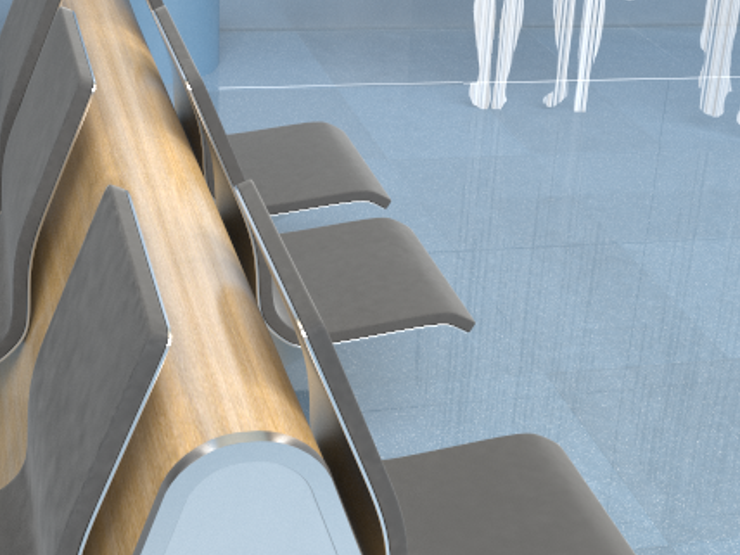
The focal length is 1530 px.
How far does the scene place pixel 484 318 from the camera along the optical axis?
3.93 m

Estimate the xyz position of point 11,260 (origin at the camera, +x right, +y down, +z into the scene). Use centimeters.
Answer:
(-65, -3, 282)

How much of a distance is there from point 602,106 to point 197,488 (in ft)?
13.3

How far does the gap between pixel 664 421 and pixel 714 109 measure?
214 cm

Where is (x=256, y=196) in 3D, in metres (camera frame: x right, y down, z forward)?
(-0.16, -0.12, 2.21)

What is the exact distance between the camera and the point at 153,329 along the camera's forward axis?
1808mm

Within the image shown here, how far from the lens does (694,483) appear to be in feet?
10.7

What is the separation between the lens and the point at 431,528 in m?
2.36

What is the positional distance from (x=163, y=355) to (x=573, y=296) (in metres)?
2.41

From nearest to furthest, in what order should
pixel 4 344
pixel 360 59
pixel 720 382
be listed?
pixel 4 344 → pixel 720 382 → pixel 360 59

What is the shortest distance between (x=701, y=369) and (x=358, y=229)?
3.18 feet

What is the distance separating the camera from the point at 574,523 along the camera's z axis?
2346 millimetres

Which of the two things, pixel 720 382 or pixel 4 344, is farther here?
pixel 720 382

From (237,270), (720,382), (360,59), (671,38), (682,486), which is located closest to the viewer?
(237,270)

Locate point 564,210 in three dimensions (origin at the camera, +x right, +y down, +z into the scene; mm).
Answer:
(591, -204, 4653)

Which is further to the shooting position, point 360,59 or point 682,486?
point 360,59

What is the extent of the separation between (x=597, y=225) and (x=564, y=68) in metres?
1.08

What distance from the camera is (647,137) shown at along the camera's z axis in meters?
5.32

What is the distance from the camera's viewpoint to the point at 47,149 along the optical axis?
2724 millimetres

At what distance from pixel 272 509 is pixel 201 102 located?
3.48 ft

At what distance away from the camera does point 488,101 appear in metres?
5.49

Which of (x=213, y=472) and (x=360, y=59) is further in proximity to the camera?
(x=360, y=59)

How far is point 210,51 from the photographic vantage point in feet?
18.6
